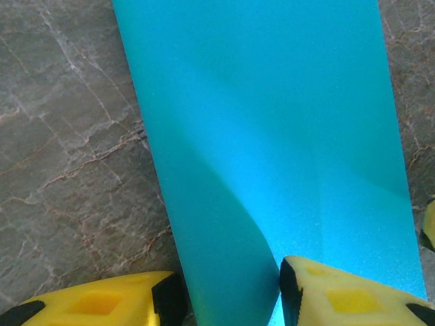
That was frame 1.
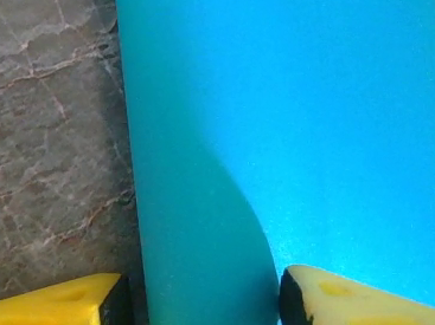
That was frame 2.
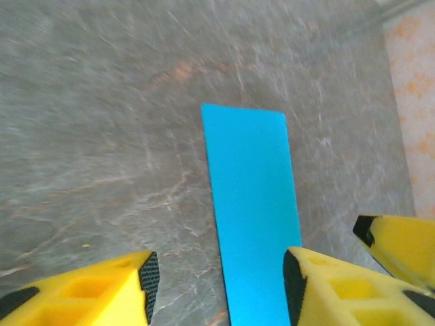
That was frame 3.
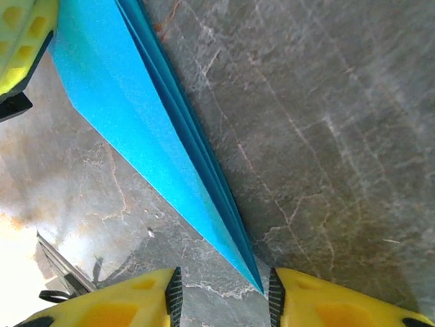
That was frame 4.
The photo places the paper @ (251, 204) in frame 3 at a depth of 21.4cm.
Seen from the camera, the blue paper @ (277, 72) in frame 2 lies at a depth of 10.1cm.
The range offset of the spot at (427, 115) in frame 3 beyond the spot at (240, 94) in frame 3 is 35.4cm.
